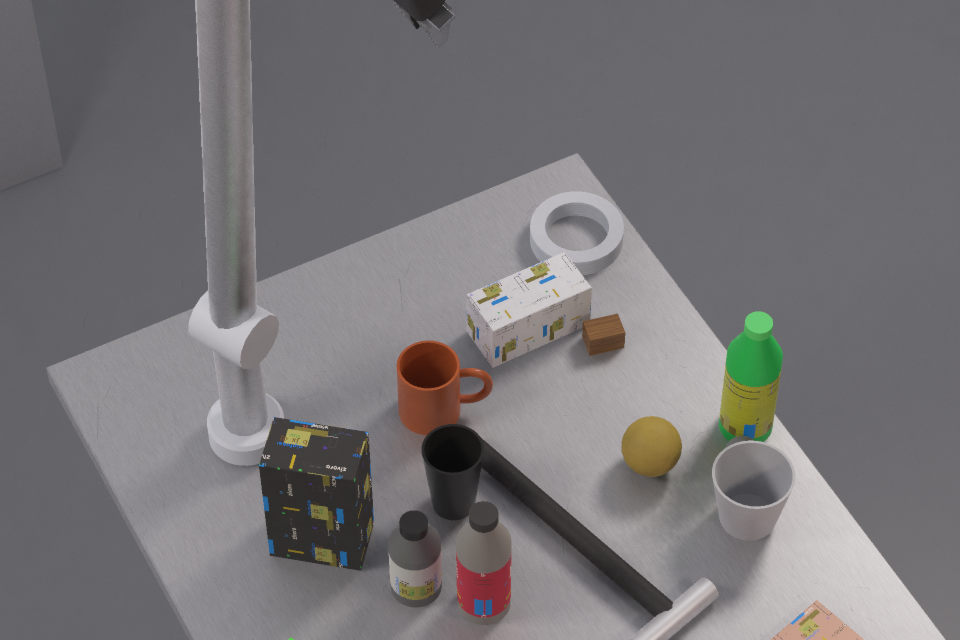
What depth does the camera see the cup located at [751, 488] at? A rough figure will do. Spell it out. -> nine feet
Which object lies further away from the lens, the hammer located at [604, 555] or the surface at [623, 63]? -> the surface at [623, 63]
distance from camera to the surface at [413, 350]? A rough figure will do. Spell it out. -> nine feet
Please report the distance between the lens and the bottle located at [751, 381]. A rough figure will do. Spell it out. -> nine feet
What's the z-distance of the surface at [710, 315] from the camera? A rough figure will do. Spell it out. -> thirteen feet
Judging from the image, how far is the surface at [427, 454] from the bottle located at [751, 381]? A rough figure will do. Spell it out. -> one foot
